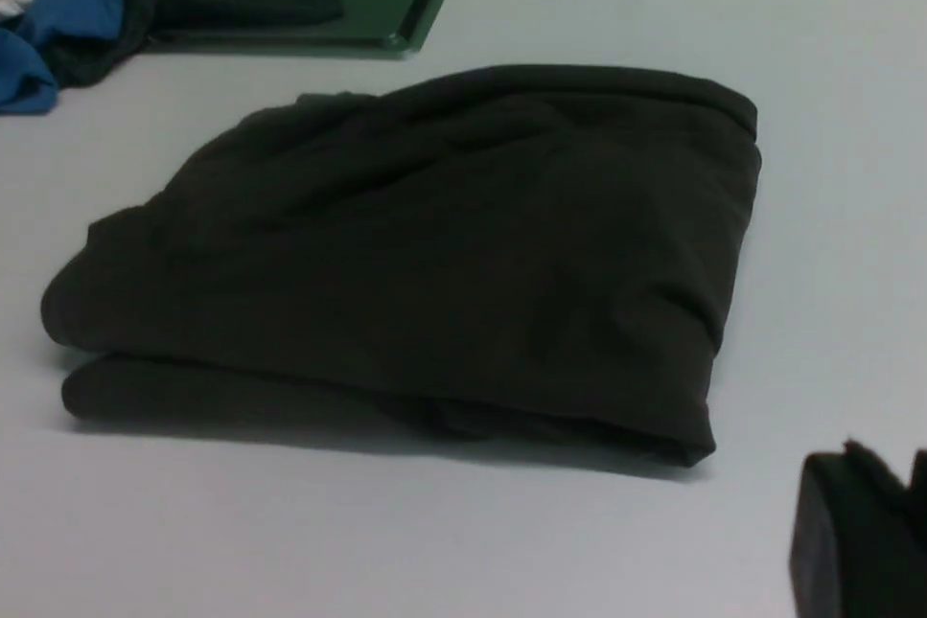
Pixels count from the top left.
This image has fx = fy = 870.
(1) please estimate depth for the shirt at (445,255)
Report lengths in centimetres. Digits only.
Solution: 39.4
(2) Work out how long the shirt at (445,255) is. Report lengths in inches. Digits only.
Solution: 12.0
